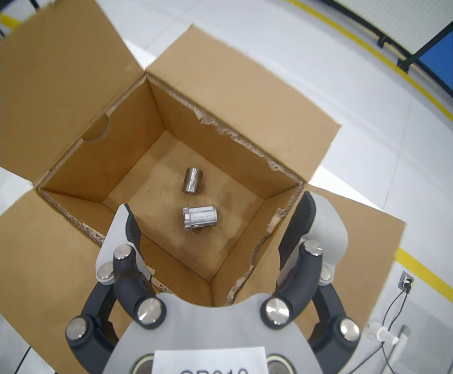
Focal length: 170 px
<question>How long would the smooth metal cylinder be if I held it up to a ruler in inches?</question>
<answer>I'd guess 2.2 inches.</answer>
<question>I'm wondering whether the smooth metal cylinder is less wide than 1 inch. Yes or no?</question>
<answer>No</answer>
